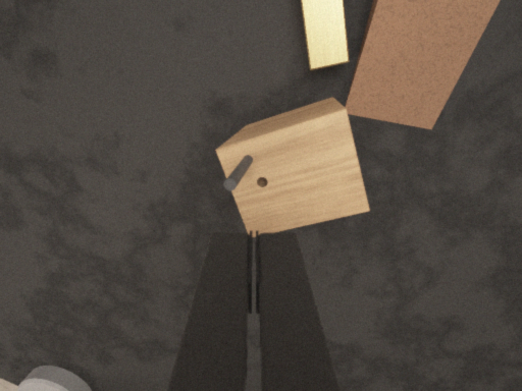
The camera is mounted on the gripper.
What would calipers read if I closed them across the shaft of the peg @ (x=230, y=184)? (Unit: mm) 5 mm
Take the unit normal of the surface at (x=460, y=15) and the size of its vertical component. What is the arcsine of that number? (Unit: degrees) 73°
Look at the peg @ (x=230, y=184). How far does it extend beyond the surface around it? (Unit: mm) 36 mm
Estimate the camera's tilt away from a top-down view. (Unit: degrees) 23°
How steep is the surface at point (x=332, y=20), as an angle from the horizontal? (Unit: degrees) 0°
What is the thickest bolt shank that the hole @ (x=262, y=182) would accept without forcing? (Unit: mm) 5 mm
